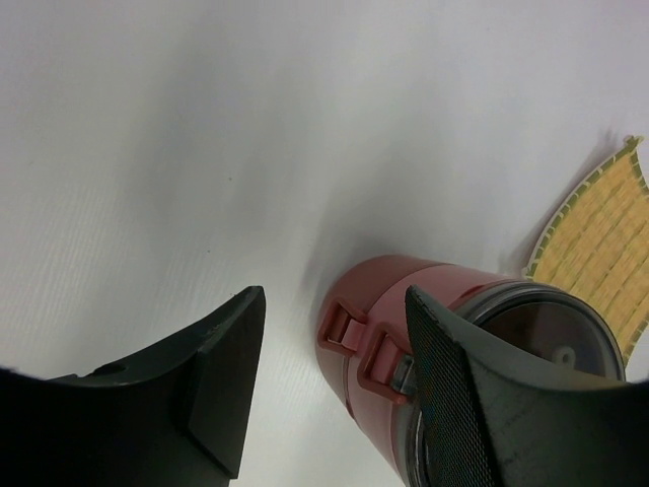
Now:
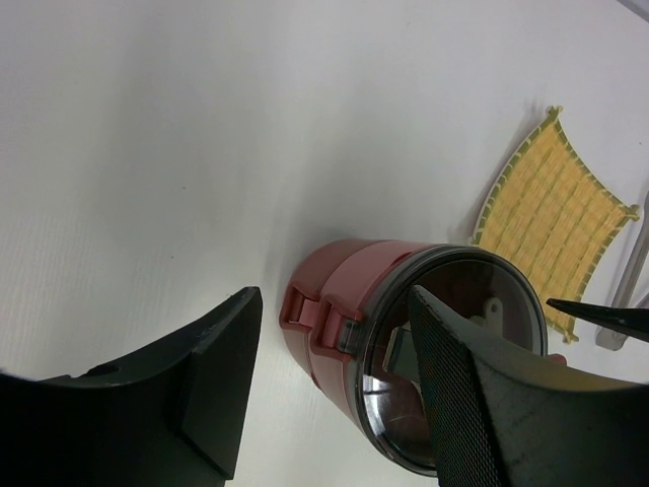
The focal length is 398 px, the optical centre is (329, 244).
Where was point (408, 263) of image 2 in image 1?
[479, 299]
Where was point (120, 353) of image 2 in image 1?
[142, 347]
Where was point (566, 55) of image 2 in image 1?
out of view
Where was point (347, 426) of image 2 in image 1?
[368, 454]
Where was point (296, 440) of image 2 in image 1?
[313, 462]
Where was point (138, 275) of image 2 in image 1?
[171, 267]
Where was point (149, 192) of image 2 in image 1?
[193, 180]
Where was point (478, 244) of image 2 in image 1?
[532, 275]
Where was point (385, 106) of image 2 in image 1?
[451, 116]
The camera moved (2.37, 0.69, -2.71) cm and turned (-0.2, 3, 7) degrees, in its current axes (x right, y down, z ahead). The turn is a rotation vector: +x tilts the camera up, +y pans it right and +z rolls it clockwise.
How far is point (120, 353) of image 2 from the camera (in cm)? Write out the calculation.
Match in image 1: (142, 347)
Lens distortion: small
Without the rotation = (142, 347) rotated by (0.2, -3, -7) degrees = (131, 372)
Disparity in y = 372 - 353 = 19 px
Pixels from centre = 372 - 244 = 128 px
Depth = (focal length × move down - pixels from centre × move ahead) / disparity = (398 × 0.69 - 128 × (-2.71)) / 19 = (274.62 - (-346.88)) / 19 = 621.5 / 19 = 32.7 cm
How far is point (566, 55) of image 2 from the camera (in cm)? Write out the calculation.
Match in image 1: out of view, so can't triangulate
Depth by eye ≈ 51.8 cm
